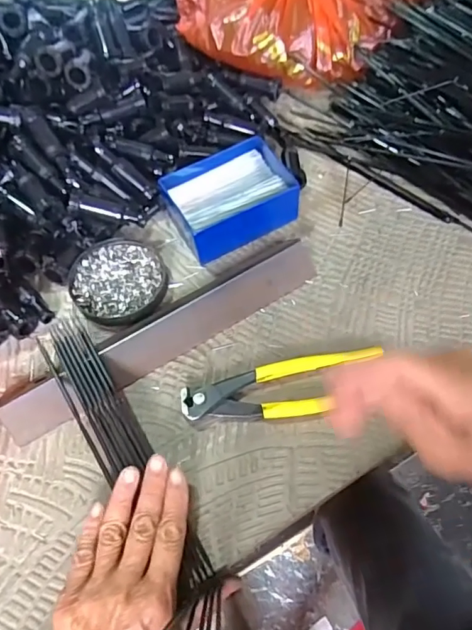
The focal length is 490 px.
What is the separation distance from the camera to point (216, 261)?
0.46m

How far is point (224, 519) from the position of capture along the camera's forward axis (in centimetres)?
34.8

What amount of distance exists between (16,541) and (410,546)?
1.232ft

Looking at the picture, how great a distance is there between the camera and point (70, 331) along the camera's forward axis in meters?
0.40

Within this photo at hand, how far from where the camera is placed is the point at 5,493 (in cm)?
37.1

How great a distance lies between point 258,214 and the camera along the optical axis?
0.46 m

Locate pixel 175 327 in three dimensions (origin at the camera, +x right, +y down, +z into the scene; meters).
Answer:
(-0.049, 0.011, 0.401)

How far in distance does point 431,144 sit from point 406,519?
389 millimetres

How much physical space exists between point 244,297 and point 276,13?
32.2cm

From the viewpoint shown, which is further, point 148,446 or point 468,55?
point 468,55

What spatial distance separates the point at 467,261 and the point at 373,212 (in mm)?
101

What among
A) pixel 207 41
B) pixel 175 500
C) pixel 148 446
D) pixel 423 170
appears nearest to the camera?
pixel 175 500

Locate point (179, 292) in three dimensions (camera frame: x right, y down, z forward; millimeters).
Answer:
(-50, -20, 450)

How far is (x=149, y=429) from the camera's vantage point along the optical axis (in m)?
0.38

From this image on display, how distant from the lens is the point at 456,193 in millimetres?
469

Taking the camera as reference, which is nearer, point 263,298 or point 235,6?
point 263,298

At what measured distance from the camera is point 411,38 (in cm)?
53.2

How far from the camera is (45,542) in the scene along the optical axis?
35.1 centimetres

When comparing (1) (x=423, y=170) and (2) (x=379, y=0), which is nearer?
(1) (x=423, y=170)

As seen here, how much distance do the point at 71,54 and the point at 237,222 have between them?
9.09 inches

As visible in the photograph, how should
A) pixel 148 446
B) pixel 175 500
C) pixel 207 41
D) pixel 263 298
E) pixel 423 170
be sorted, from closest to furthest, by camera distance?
pixel 175 500, pixel 148 446, pixel 263 298, pixel 423 170, pixel 207 41

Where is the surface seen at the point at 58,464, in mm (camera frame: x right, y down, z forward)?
(-135, 115, 378)

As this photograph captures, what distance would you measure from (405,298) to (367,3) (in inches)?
13.75
